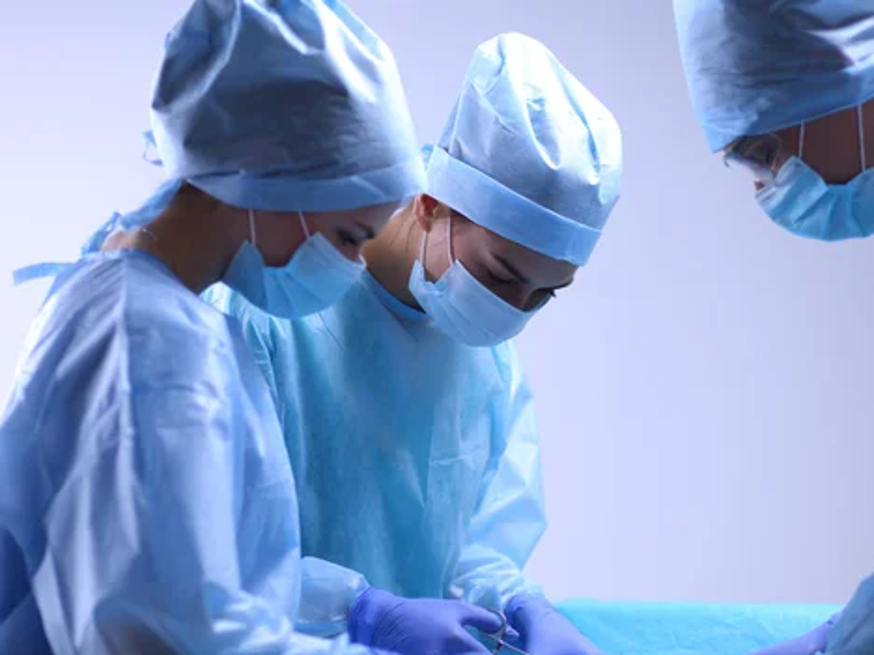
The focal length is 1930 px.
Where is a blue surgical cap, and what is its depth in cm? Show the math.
Position in the image: (529, 152)
Endpoints: (482, 45), (577, 264)
Size in pixels = √((577 − 482)² + (264 − 45)²) = 239 px
Real size ≈ 25.4 cm
Depth = focal length × real size ÷ size in pixels = 1930 × 25.4 ÷ 239 = 205.1 cm
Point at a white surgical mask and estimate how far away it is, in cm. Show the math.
Position in the image: (296, 277)
Endpoints: (225, 277), (363, 275)
Size in pixels = √((363 − 225)² + (277 − 275)²) = 138 px
Real size ≈ 13.0 cm
Depth = focal length × real size ÷ size in pixels = 1930 × 13.0 ÷ 138 = 181.8 cm
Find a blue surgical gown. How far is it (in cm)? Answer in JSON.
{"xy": [396, 484], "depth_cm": 210.5}
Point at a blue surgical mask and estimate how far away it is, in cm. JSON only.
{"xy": [828, 200], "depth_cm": 185.7}
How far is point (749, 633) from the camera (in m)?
2.22
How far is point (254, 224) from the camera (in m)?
1.77
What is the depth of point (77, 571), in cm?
161.4
